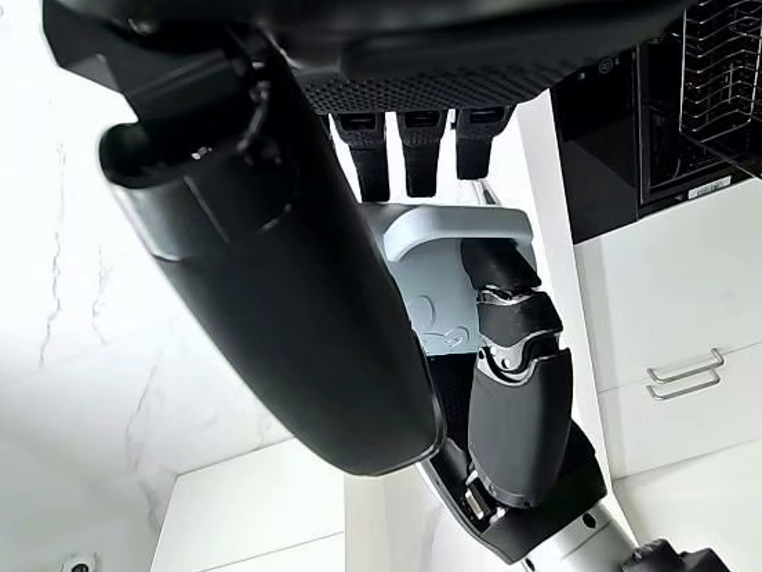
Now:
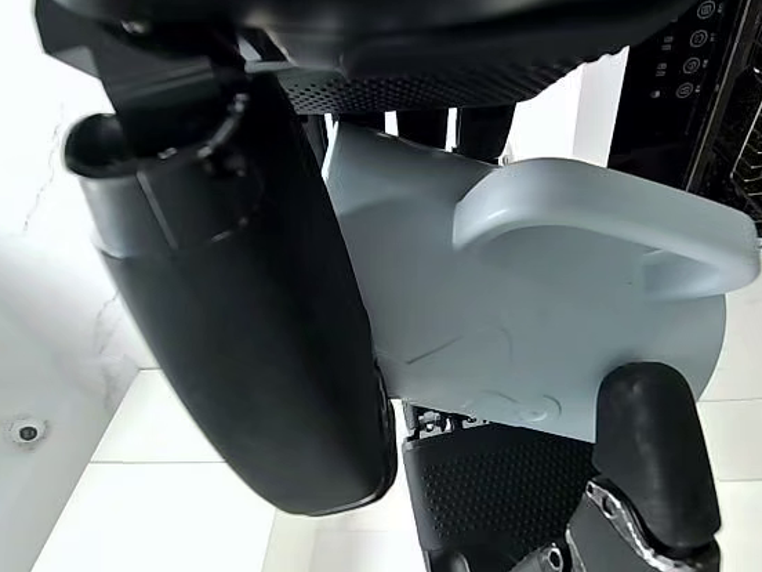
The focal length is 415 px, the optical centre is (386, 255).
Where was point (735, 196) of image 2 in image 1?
[689, 147]
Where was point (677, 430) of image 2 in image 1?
moved
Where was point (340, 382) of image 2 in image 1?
on the gripper
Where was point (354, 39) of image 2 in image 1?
on the gripper
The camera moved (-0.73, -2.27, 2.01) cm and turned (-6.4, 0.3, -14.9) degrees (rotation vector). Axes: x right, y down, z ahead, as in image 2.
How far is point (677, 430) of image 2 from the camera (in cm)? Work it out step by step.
In image 1: it moved, so can't triangulate
Depth ≈ 9.8 cm
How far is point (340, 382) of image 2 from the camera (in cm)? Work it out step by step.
In image 1: it moves with the camera, so can't triangulate
Depth ≈ 7.3 cm
